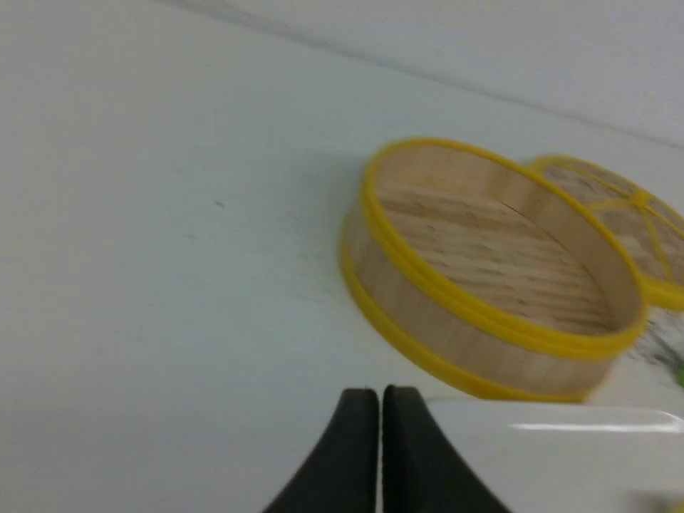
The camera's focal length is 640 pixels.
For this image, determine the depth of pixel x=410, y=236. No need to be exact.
Depth: 0.48 meters.
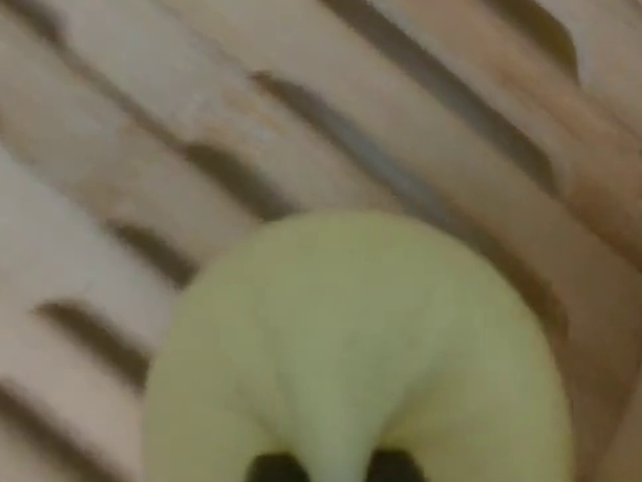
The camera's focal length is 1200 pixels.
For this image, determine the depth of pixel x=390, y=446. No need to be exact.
Depth: 0.12 meters.
